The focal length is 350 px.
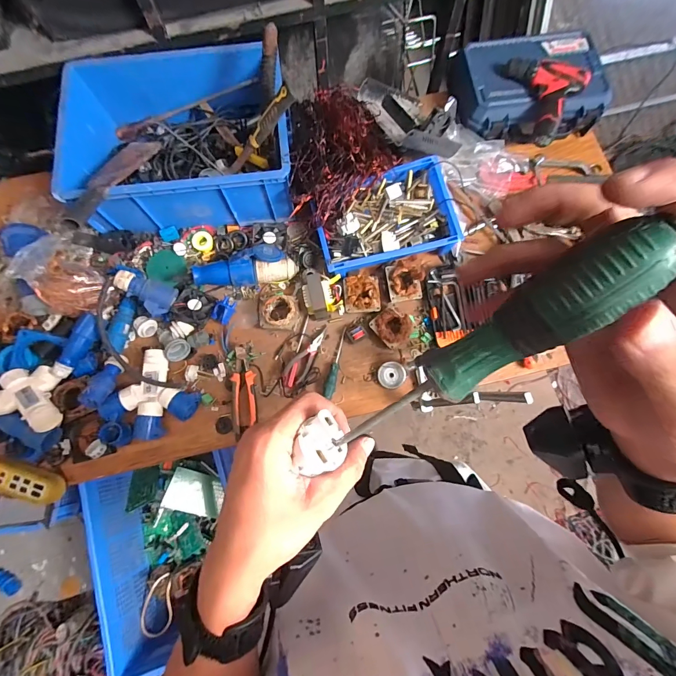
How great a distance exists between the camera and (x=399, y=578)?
0.966ft

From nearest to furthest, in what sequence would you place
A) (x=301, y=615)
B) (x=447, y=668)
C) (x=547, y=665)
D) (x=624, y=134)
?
(x=547, y=665)
(x=447, y=668)
(x=301, y=615)
(x=624, y=134)

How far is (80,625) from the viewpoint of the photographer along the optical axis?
1246 mm

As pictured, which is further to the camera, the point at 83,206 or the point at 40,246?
the point at 40,246

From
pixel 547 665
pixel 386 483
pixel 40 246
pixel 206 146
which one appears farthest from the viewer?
pixel 206 146

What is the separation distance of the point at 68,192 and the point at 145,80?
1.278ft

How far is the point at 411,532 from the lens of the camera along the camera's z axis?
1.132 feet

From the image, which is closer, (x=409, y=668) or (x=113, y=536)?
(x=409, y=668)

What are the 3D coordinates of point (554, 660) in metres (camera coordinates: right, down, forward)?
(0.118, 0.176, 0.191)

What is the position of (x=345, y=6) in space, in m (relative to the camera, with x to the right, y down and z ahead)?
(0.019, -0.810, 0.852)

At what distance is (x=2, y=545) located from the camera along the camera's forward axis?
4.461 ft

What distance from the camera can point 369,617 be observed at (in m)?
0.249

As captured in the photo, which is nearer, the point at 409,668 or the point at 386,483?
the point at 409,668

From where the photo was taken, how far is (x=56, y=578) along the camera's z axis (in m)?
1.343

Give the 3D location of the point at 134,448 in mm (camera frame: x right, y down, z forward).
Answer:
(-450, 245, 772)

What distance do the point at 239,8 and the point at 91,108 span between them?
41.5 centimetres

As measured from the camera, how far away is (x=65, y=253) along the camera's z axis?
84.3 centimetres

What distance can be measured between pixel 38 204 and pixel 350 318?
843mm

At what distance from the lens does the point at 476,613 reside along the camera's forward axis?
23.2 centimetres

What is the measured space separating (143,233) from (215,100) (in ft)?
1.315

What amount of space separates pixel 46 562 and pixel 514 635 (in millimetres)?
1818

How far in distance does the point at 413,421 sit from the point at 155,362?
1.055 metres

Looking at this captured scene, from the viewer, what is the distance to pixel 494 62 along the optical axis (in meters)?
0.857
